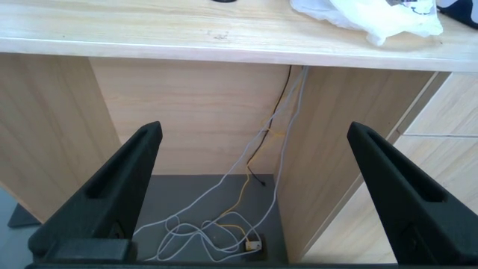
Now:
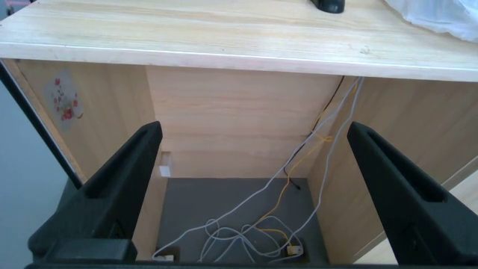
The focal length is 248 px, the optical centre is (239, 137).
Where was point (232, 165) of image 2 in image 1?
[195, 161]
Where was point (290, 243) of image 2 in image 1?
[247, 239]
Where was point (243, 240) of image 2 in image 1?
[202, 236]
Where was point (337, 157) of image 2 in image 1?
[292, 152]
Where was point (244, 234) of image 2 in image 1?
[203, 230]
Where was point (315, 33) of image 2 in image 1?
[178, 21]
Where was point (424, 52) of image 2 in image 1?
[283, 37]
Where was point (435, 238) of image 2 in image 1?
on the gripper
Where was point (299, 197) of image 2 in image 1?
[263, 193]
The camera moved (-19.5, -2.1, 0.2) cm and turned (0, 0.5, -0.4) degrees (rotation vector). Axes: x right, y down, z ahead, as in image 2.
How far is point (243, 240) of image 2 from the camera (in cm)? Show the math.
Same point in image 1: (202, 236)
Lens distortion: small
Corrected for the turn = (202, 236) rotated by (0, -0.5, 0.4) degrees = (199, 236)
Disparity in x = 199 - 243 = -44 px
Pixels from centre = 199 - 239 = -40 px
Depth = (focal length * move right - pixels from centre * move ahead) / disparity = (248 * (-19.5) - (-40) * 0.2) / (-44) = (-4836 - (-8)) / (-44) = -4828 / (-44) = 109.7 cm
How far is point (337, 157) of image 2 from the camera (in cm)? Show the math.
Same point in image 1: (292, 152)
Lens distortion: small
Corrected for the turn = (292, 152) rotated by (0, -0.5, 0.4) degrees = (290, 152)
Disparity in x = 290 - 337 = -47 px
Pixels from centre = 290 - 239 = 51 px
Depth = (focal length * move right - pixels from centre * move ahead) / disparity = (248 * (-19.5) - 51 * 0.2) / (-47) = (-4836 - 10.2) / (-47) = -4846.2 / (-47) = 103.1 cm
